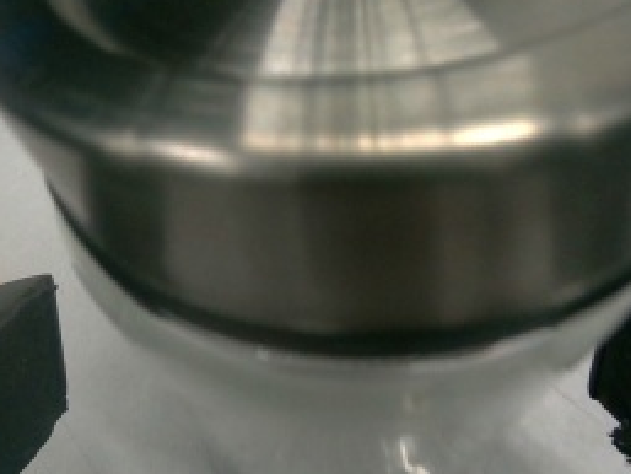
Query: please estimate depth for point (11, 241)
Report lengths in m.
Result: 0.156 meters
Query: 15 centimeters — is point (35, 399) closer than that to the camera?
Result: yep
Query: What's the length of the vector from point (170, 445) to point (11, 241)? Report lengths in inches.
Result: 3.3 inches
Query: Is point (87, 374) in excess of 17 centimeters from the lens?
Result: nope
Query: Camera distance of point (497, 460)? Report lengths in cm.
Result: 11.8 centimeters
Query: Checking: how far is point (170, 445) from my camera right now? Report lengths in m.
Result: 0.121 meters
